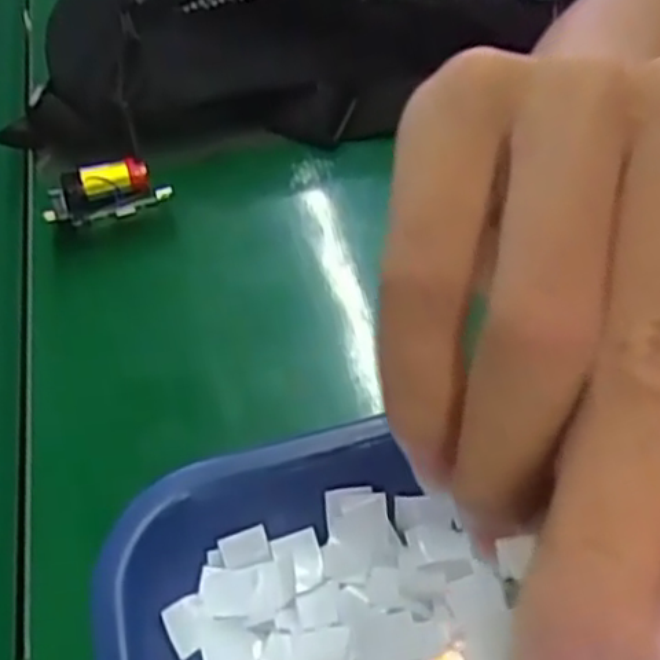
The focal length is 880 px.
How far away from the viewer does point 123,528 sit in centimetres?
27.8

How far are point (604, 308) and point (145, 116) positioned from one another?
1.055ft

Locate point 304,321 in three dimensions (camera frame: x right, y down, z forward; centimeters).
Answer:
(-1.0, -0.4, 35.8)

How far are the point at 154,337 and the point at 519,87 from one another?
0.818 ft

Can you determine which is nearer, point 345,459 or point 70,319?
point 345,459

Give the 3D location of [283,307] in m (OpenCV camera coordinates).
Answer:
(-0.019, -0.010, 0.365)

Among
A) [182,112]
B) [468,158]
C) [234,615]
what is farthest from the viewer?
[182,112]

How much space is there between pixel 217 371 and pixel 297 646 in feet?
0.390

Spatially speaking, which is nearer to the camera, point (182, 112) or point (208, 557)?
point (208, 557)

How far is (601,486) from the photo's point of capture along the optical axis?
0.396 feet

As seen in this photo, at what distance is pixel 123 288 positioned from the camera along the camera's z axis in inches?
15.09

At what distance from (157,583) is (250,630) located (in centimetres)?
3.2

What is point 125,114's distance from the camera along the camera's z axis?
402 millimetres

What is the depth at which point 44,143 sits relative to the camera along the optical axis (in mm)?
430

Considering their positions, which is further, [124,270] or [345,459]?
[124,270]

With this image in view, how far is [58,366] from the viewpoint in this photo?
1.186 ft

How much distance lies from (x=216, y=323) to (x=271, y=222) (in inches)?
2.26

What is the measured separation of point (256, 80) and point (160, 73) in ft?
0.151

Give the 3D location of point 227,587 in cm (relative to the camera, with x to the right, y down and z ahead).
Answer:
(-3.2, 8.1, 28.5)

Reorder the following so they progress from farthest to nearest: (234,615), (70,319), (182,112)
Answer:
(182,112) → (70,319) → (234,615)

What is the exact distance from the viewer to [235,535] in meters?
0.290

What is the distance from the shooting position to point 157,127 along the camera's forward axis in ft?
1.363

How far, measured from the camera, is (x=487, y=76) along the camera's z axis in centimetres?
14.8
